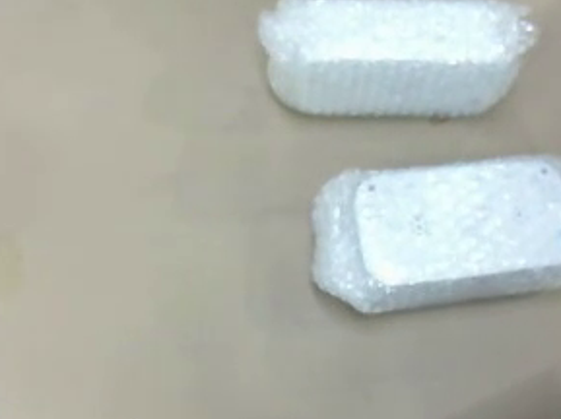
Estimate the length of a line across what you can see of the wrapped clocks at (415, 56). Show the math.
Actual size ≈ 16.6 cm
Edges: (264, 54), (522, 58)
Size in the image = √((522 - 264)² + (58 - 54)²) = 258 px
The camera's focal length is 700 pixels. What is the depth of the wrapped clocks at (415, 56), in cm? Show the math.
Depth = focal length × actual size / size in the image = 700 × 16.6 / 258 = 45.0 cm
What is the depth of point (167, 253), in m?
0.457
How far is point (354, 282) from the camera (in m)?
0.402
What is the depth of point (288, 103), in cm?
47.7
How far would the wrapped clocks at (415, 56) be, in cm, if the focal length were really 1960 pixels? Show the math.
Depth = focal length × actual size / size in the image = 1960 × 16.6 / 258 = 126.1 cm
